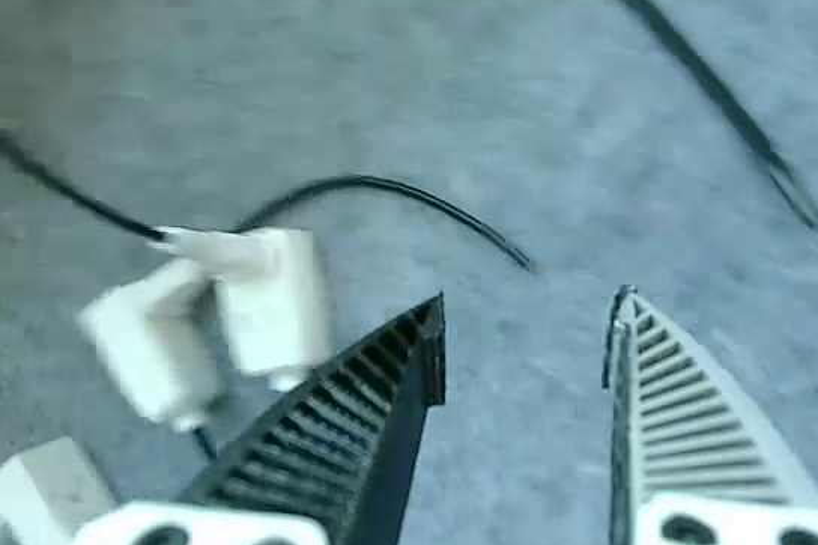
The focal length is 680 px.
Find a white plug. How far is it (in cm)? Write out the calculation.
Pixel: (142, 330)
Endpoints: (134, 281), (200, 423)
Span in pixels = √((200 - 134)² + (423 - 281)²) = 157 px
Real span ≈ 5.8 cm
Depth = focal length × real span / span in pixels = 680 × 5.8 / 157 = 25.1 cm
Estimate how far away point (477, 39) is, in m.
0.235
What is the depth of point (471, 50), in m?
0.236
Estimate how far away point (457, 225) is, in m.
0.237
